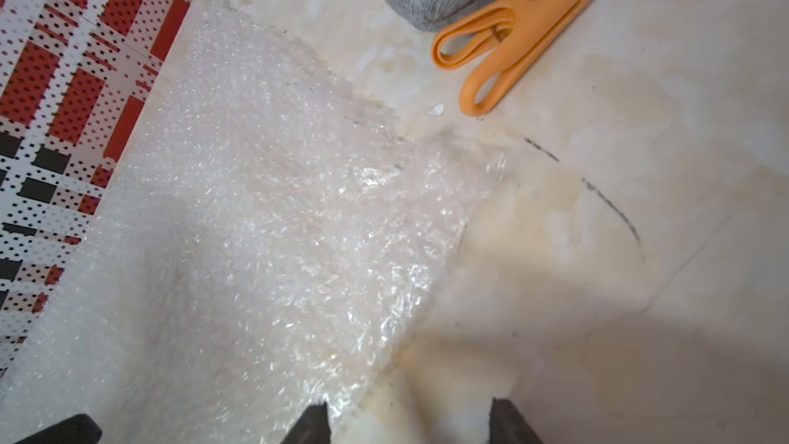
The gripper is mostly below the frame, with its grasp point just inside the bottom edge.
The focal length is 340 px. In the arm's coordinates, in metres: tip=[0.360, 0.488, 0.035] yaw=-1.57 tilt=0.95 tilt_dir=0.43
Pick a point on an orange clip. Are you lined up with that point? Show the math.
Orange clip: pixel (514, 34)
Spot straight below the gripper: (433, 425)
Gap right in the picture ≈ 0.043 m
Gap up in the picture ≈ 0.118 m
Picture right, in the arm's axes = (cos(yaw), sin(yaw)) = (cos(-1.57), sin(-1.57)) = (0.001, -1.000)
Picture up, in the arm's axes = (-sin(yaw), cos(yaw)) = (1.000, 0.001)
Move = gap right × picture right + gap up × picture up = 0.043 × (0.001, -1.000) + 0.118 × (1.000, 0.001) = (0.118, -0.043) m
Goal = tip + move = (0.360, 0.488) + (0.118, -0.043) = (0.478, 0.445) m
Distance to move = √(0.118² + (-0.043)²) = 0.126 m
Lined up (within 0.02 m)? 0.126 ≥ 0.02, so no
